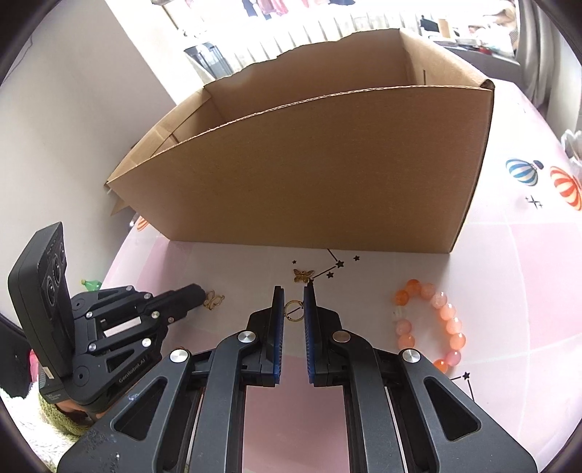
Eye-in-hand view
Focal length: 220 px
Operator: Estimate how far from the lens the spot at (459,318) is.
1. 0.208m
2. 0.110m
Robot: 2. 0.110m
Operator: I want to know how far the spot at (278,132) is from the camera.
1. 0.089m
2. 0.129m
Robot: 1. 0.089m
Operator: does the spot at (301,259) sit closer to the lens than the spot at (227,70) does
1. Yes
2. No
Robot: 1. Yes
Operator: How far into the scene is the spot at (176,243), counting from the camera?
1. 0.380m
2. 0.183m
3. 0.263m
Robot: 3. 0.263m
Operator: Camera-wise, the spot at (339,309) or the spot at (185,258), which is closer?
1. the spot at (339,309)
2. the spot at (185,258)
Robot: 1. the spot at (339,309)
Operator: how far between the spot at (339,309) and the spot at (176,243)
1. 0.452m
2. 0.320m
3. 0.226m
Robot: 3. 0.226m
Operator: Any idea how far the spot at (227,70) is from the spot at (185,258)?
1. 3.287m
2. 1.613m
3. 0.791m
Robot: 2. 1.613m
